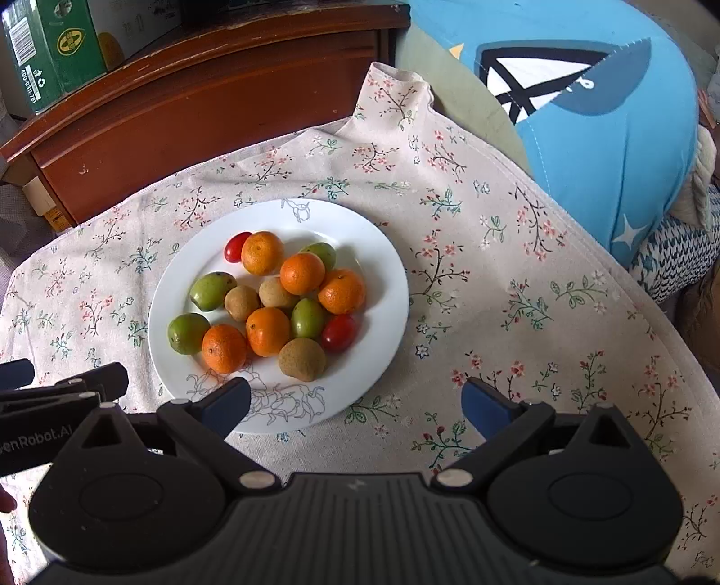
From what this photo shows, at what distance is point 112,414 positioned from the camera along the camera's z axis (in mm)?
68

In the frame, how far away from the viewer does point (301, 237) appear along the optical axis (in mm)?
280

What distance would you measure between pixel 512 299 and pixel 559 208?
0.288ft

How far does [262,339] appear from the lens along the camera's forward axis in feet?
0.682

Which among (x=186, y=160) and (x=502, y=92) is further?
(x=186, y=160)

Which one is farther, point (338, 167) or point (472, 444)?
point (338, 167)

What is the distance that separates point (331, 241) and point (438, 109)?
16.8 cm

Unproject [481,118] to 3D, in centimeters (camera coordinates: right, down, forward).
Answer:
(9.9, -14.6, 22.3)

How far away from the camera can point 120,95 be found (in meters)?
0.230

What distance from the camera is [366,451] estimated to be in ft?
0.632

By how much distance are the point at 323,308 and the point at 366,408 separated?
7.3 centimetres

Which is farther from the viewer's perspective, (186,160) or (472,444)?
(186,160)

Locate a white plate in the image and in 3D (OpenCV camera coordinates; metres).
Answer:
[386, 288], at (0.023, -0.010, 0.243)

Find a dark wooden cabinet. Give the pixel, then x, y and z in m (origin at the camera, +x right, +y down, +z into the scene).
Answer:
[179,104], at (-0.188, -0.212, 0.275)

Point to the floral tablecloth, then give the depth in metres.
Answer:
[517,293], 0.242 metres

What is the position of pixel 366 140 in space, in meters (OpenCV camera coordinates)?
(0.013, -0.191, 0.361)

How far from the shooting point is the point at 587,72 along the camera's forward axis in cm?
11.4

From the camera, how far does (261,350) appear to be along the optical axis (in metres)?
0.210

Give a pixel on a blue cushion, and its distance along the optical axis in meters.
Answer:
(607,112), 0.116 meters

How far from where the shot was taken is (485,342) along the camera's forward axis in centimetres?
22.6

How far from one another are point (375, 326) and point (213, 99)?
29.2cm
